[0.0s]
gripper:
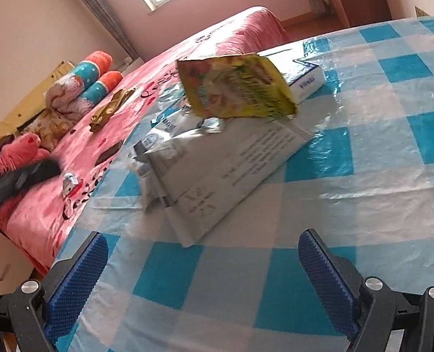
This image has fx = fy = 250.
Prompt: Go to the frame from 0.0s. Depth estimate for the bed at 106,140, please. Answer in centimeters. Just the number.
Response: 92.9

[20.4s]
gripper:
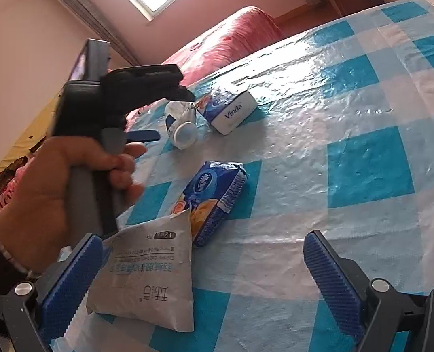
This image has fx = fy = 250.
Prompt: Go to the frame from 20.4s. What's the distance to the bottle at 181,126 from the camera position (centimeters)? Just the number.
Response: 28.3

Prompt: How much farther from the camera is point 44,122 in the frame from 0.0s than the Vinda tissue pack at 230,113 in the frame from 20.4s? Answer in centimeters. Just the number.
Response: 149.2

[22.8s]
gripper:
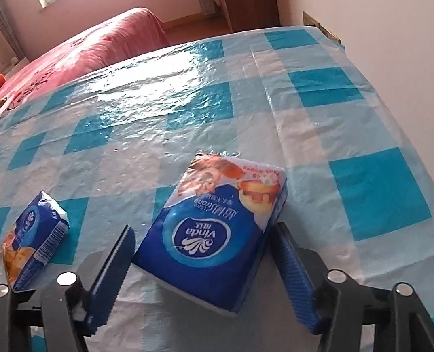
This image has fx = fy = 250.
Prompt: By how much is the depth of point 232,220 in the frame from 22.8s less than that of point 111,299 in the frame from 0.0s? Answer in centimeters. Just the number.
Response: 8.2

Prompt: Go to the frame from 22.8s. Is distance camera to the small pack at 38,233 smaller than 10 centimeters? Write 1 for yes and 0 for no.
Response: 0

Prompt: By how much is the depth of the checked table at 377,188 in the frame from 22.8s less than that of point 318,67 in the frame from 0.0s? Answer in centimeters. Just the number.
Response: 10.8

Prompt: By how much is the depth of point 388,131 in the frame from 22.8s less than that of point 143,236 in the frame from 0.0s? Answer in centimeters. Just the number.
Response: 8.5

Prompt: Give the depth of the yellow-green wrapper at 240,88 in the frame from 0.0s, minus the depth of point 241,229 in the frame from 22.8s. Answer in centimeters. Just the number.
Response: 7.4

